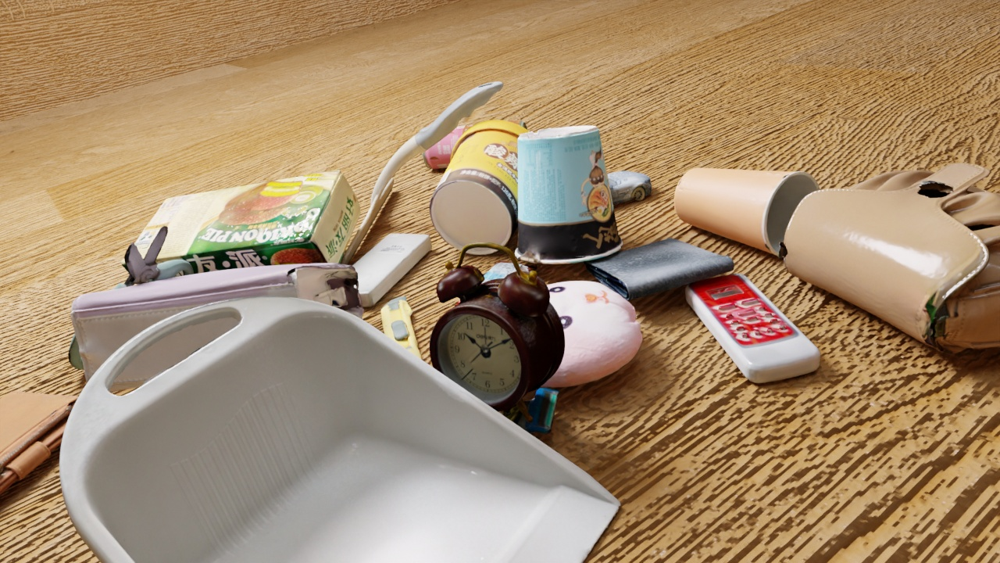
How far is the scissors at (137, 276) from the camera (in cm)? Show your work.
Opposite edges: (69, 362), (186, 260)
Physical size parallel to the image plane: about 15.0 cm
Size in pixels = sqrt((186 - 69)^2 + (362 - 260)^2) = 155 px
Focal length: about 720 px
Distance = focal length * physical size / size in pixels = 720 * 15.0 / 155 = 69.7 cm
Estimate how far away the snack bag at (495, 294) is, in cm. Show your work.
Opposite edges: (443, 287), (546, 287)
Physical size parallel to the image plane: about 9.7 cm
Size in pixels = 546 - 443 = 103 px
Distance = focal length * physical size / size in pixels = 720 * 9.7 / 103 = 67.8 cm
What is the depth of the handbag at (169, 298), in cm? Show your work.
Opposite edges: (77, 347), (359, 294)
Physical size parallel to the image plane: about 24.9 cm
Size in pixels = sqrt((359 - 77)^2 + (347 - 294)^2) = 287 px
Distance = focal length * physical size / size in pixels = 720 * 24.9 / 287 = 62.5 cm
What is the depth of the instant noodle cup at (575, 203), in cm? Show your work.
Opposite edges: (568, 126), (568, 264)
Physical size parallel to the image plane: about 13.5 cm
Size in pixels = 264 - 126 = 138 px
Distance = focal length * physical size / size in pixels = 720 * 13.5 / 138 = 70.4 cm
